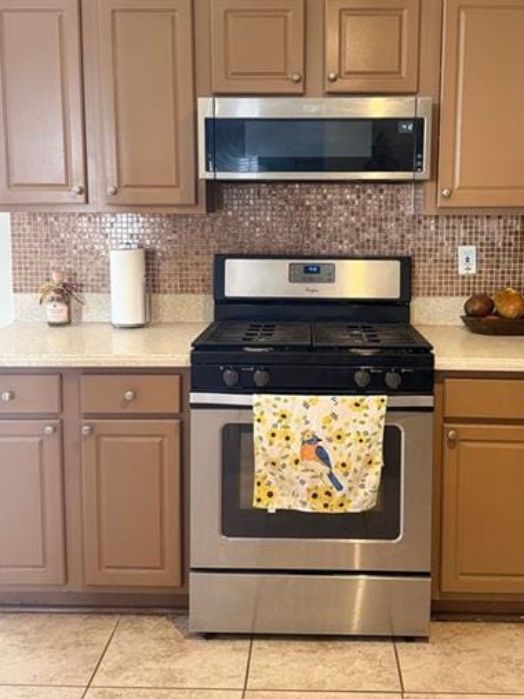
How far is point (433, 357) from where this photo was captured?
2088mm

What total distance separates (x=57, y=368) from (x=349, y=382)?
97 cm

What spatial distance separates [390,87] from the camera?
2232mm

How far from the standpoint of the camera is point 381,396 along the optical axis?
2078 millimetres

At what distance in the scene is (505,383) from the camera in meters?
2.13

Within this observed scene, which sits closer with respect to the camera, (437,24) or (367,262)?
(437,24)

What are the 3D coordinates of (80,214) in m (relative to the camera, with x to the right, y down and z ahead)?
(-0.75, -0.56, 2.71)

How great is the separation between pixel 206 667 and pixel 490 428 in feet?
3.83

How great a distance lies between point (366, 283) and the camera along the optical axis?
2.60 meters

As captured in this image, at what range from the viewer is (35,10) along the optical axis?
7.50 ft

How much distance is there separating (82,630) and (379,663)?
3.26 ft

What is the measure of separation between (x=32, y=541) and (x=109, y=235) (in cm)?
119

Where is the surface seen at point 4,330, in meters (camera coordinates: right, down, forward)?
(-1.00, -0.08, 2.64)

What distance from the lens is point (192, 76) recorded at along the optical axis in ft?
7.50

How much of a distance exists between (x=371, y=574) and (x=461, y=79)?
67.3 inches

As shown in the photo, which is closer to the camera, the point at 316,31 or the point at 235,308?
the point at 316,31

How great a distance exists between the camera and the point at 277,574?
2225 millimetres

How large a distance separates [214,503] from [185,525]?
18 centimetres

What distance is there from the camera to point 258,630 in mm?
2259

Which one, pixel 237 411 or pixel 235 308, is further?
pixel 235 308

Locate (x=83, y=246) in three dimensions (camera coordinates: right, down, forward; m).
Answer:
(-0.74, -0.43, 2.74)
